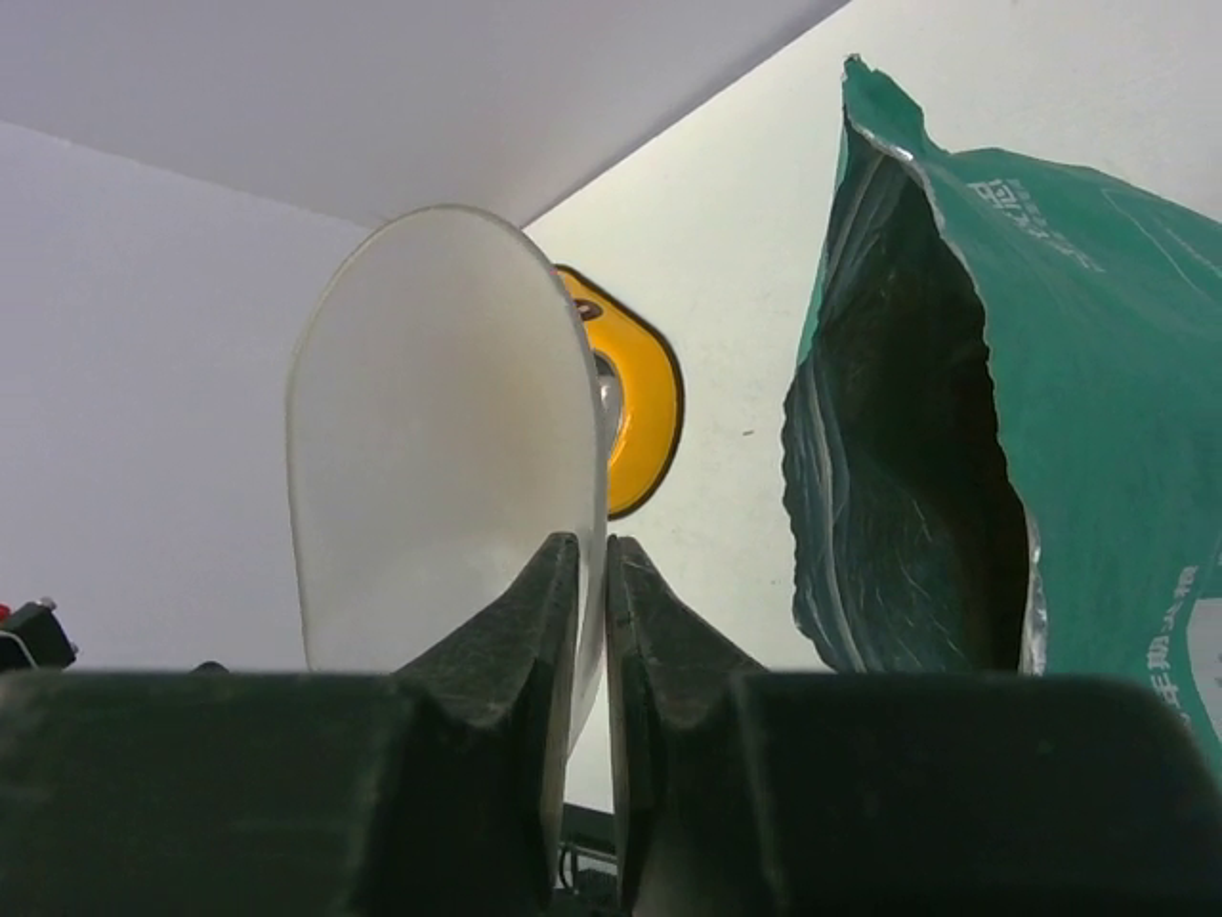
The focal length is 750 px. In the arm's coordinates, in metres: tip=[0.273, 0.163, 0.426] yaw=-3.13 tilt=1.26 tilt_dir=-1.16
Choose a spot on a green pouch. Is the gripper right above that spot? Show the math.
Green pouch: pixel (1003, 434)
Going straight down, the gripper lands at: (1182, 591)
Gap right in the image ≈ 0.064 m (measured in the arm's xy plane; from this camera angle, the point appears left of the landing spot)
Gap up in the image ≈ 0.018 m
Image right, in the arm's axes = (cos(yaw), sin(yaw)) = (cos(-3.13), sin(-3.13)) = (-1.000, -0.012)
Image up, in the arm's axes = (-sin(yaw), cos(yaw)) = (0.012, -1.000)
Move = gap right × image right + gap up × image up = 0.064 × (-1.000, -0.012) + 0.018 × (0.012, -1.000) = (-0.064, -0.019) m
Goal = tip + move = (0.273, 0.163) + (-0.064, -0.019) = (0.209, 0.144) m
Length of the move = √((-0.064)² + (-0.019)²) = 0.067 m
Lined up (within 0.02 m)? 0.067 ≥ 0.02, so no
